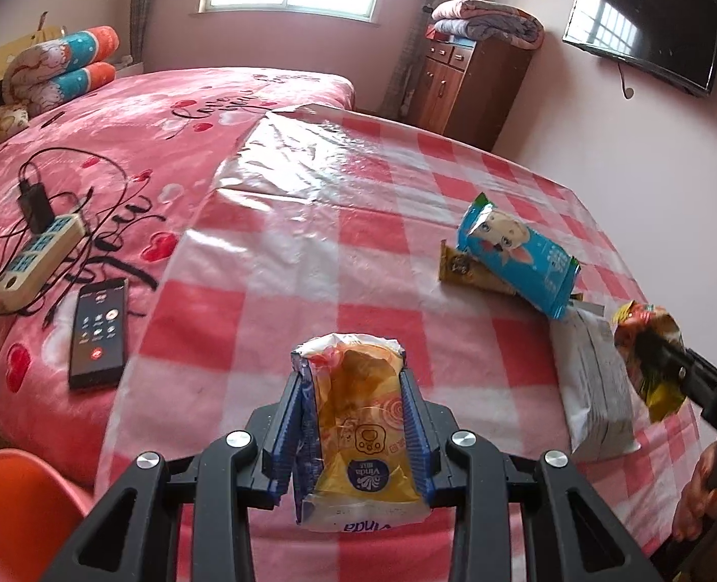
<question>How far back from point (579, 339) is point (508, 174) along the optical axis? A rough figure will do. Say it as you would aloud.</question>
<answer>Twenty-five centimetres.</answer>
<question>Looking at this photo, is point (210, 219) farther from the camera than point (325, 69)?</question>
<answer>No.</answer>
<question>distance from camera to point (130, 226)? A rough figure will do. Say it as you would aloud.</question>
<answer>Thirty-four centimetres.</answer>
<question>Depth to point (209, 361), please. A rough figure will do. Say it as you would aloud.</question>
<answer>Fifteen centimetres.</answer>
<question>What's the range from the camera to point (285, 240)? A rough figure will do. Say it as you would aloud.</question>
<answer>Twenty-two centimetres.</answer>
<question>How far off is point (579, 339) from point (210, 219)? A rough figure will do. Say it as you would aloud.</question>
<answer>Thirty centimetres.</answer>
